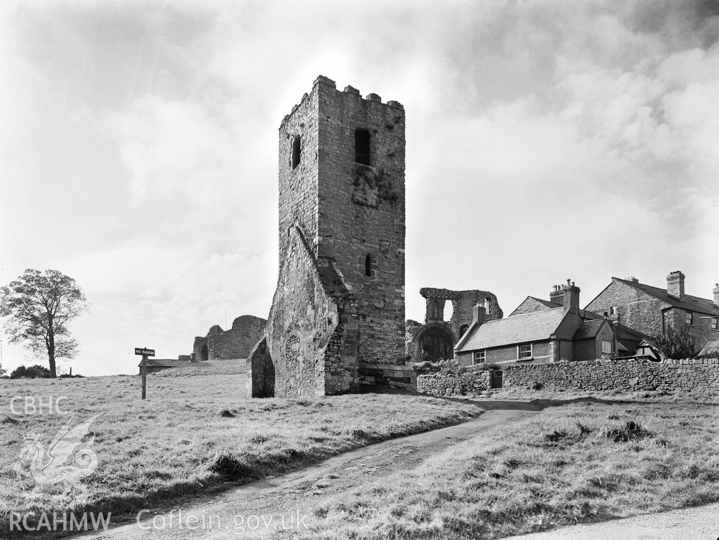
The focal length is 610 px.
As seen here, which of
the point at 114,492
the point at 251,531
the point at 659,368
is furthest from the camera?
the point at 659,368

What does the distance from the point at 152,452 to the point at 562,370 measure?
17960 mm

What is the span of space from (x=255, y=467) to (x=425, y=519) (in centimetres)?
380

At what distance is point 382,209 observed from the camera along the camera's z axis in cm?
2309

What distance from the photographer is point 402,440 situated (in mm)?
12250

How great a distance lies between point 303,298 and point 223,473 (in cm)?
1207

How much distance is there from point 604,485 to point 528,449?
72.5 inches

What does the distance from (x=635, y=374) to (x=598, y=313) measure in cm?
2590

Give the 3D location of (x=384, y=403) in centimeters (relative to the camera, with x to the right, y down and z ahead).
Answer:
(67, 361, 1642)

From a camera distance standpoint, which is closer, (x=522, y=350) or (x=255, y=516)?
(x=255, y=516)

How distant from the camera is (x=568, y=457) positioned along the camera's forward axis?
9.53 meters

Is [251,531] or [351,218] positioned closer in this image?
[251,531]

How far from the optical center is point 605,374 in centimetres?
2248

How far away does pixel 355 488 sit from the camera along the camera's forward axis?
8.61 m

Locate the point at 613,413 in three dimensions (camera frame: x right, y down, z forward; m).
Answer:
(5.72, 3.22, 13.70)

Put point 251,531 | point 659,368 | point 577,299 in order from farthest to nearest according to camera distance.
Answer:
point 577,299 → point 659,368 → point 251,531

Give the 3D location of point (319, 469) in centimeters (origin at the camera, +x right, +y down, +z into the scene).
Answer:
(-66, 330, 1006)

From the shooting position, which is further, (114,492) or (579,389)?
(579,389)

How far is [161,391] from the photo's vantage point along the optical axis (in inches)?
1076

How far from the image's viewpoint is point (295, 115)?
79.8ft

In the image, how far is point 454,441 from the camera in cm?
1187

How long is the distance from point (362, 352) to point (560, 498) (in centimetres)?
1353

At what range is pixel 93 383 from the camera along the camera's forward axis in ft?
109
